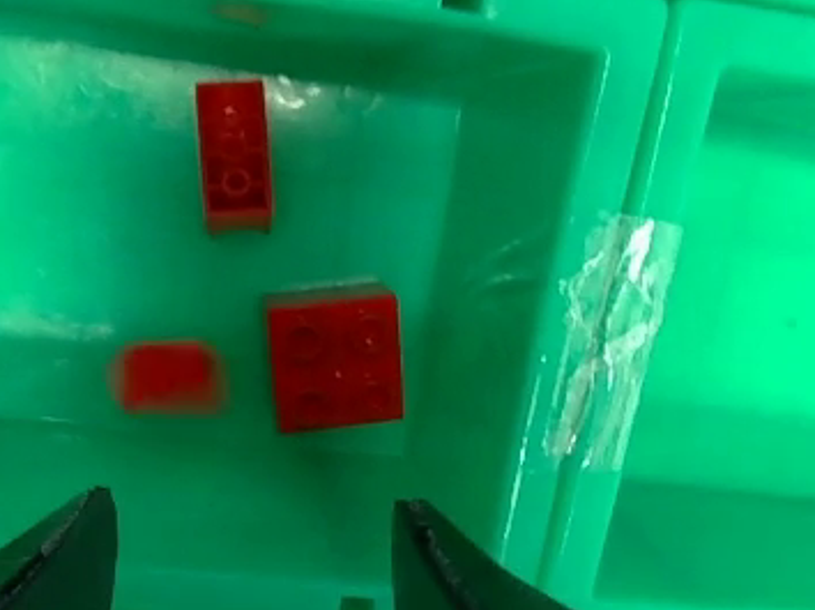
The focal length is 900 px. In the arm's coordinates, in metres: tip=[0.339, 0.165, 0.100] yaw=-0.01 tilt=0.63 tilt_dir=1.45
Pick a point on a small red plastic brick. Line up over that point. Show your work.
Small red plastic brick: pixel (332, 337)
Spot straight below the gripper: (241, 388)
Offset right in the picture ≈ 0.022 m
Offset up in the picture ≈ 0.015 m
Picture right, in the arm's axes = (cos(yaw), sin(yaw)) = (cos(-0.01), sin(-0.01)) = (1.000, -0.010)
Picture up, in the arm's axes = (-sin(yaw), cos(yaw)) = (0.010, 1.000)
Move = offset right × picture right + offset up × picture up = 0.022 × (1.000, -0.010) + 0.015 × (0.010, 1.000) = (0.022, 0.015) m
New position = tip + move = (0.339, 0.165) + (0.022, 0.015) = (0.361, 0.180) m
Distance to move = √(0.022² + 0.015²) = 0.027 m
Already lined up (within 0.02 m)? 0.027 ≥ 0.02, so no
